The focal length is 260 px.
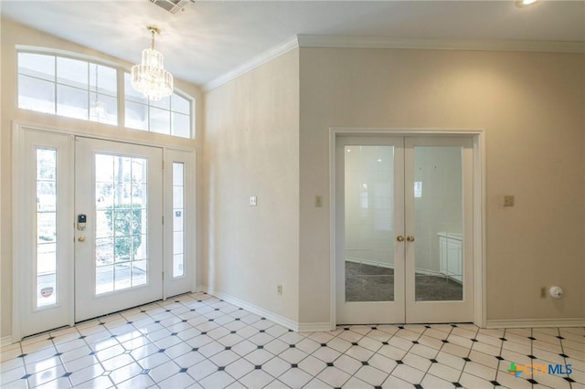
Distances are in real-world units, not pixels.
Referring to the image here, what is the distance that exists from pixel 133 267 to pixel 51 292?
792mm

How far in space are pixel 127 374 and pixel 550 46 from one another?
5227mm

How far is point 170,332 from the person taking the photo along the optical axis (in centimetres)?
273

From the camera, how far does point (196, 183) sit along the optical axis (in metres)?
3.94

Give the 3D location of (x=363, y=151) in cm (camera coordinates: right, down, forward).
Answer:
(80, -49, 291)

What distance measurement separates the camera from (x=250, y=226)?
3312mm

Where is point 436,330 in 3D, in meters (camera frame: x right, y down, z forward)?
(1.55, 1.46, 2.75)

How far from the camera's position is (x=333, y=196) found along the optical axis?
2801 mm

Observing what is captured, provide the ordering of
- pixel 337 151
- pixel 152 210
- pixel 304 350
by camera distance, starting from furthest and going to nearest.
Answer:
pixel 152 210, pixel 337 151, pixel 304 350

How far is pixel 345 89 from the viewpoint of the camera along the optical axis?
9.25 feet

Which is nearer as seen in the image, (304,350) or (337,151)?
(304,350)

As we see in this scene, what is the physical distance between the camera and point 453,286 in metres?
2.91

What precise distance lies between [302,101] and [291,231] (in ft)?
4.73

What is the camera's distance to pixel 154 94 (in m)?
2.52

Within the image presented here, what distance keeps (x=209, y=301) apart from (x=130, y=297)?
0.99m

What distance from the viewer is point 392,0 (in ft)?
7.28

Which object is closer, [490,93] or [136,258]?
[490,93]

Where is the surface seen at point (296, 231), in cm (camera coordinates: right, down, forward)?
(5, 41, 284)

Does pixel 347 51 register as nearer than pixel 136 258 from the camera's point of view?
Yes

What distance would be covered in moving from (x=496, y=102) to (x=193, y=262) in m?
4.39

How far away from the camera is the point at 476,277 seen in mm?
2846

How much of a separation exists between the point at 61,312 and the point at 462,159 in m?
4.75

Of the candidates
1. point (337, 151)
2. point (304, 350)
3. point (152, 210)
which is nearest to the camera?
point (304, 350)
